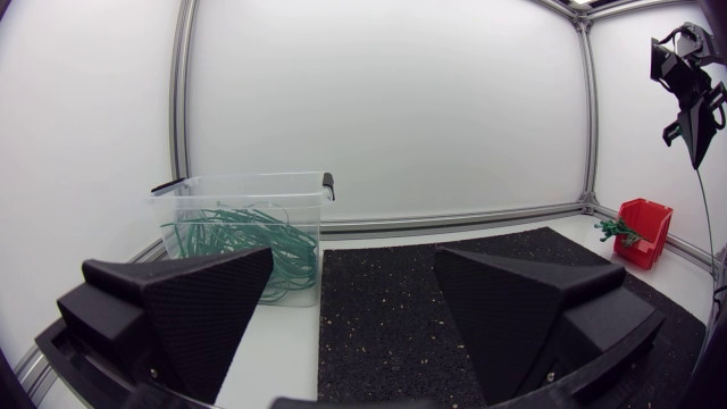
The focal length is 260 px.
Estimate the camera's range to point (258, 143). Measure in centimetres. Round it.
60 centimetres
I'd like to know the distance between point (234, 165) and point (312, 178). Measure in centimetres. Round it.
26 centimetres
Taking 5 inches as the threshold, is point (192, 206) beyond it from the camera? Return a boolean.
true
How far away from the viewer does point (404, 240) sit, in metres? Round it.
0.60 metres
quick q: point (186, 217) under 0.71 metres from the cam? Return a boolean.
true
